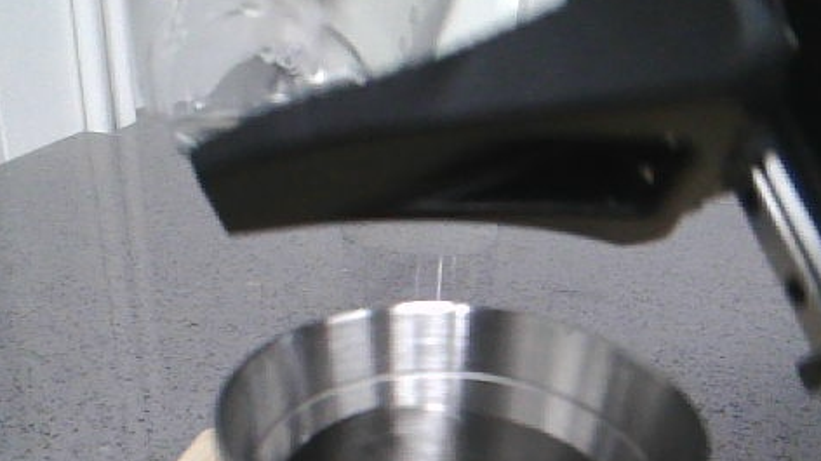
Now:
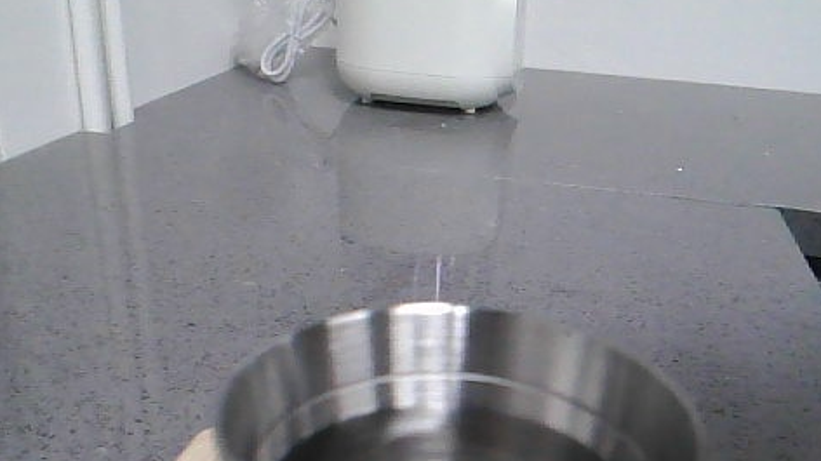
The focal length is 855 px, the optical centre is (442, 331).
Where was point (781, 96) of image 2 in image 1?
hidden
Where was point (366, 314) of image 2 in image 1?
[366, 312]
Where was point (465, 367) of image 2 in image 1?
[465, 366]
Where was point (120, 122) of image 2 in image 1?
[123, 123]
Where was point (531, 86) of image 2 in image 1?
hidden
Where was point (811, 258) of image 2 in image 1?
hidden
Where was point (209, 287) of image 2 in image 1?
[211, 287]
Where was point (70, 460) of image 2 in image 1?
[73, 459]
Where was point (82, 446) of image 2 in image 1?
[85, 445]
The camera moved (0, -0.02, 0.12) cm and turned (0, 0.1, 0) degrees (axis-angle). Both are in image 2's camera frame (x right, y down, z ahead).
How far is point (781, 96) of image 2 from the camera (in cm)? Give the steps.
Match in image 1: hidden, so can't triangulate
Depth by eye ~ 121.3 cm
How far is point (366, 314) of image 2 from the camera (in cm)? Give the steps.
Match in image 1: (366, 312)
Lens distortion: small
With the camera's turn undone = (366, 312) rotated by (0, -0.1, 0) degrees = (364, 312)
Shift in x = 364 - 366 = -2 px, too small to triangulate
Depth by eye ~ 10.5 cm
